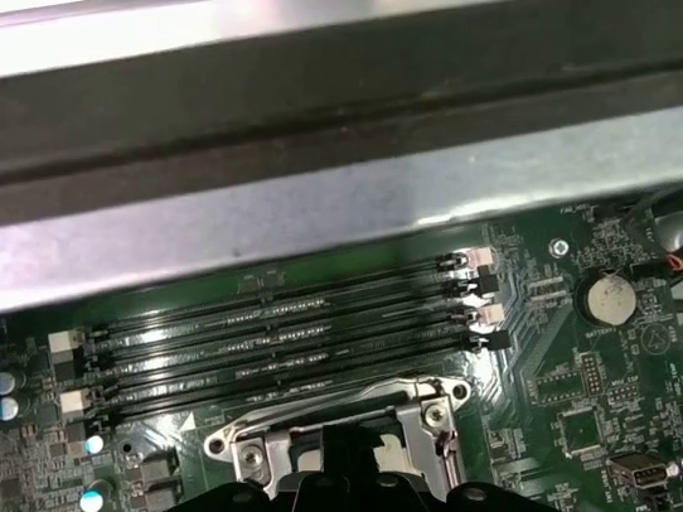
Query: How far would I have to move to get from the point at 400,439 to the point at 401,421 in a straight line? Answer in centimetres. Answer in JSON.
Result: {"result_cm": 0.7}
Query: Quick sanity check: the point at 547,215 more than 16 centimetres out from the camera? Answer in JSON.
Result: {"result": true}
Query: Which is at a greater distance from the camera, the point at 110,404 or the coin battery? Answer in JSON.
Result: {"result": "coin battery"}
